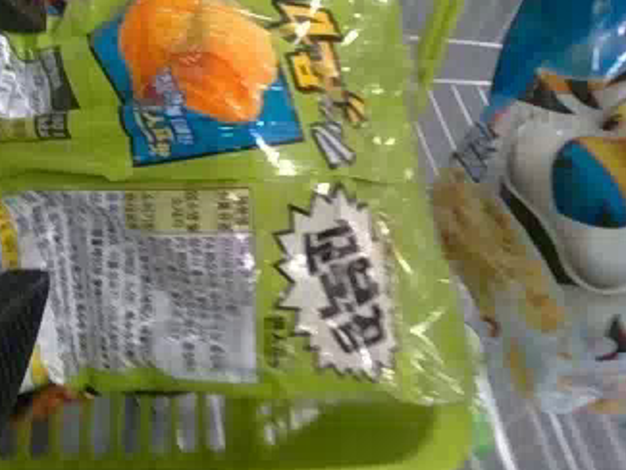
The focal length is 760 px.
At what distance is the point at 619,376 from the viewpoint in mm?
414

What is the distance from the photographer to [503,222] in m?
0.442

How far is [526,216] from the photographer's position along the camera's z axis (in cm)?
42.8

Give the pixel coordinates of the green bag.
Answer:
(137, 239)

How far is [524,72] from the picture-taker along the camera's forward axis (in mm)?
447

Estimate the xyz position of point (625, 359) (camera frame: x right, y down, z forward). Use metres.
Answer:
(0.161, 0.063, 0.398)

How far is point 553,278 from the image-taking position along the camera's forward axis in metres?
0.417

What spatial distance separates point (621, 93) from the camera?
39.1cm

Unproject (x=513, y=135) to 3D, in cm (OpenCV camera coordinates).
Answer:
(11.6, -5.8, 43.6)

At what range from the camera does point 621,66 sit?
1.288ft

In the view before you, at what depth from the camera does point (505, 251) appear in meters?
0.444
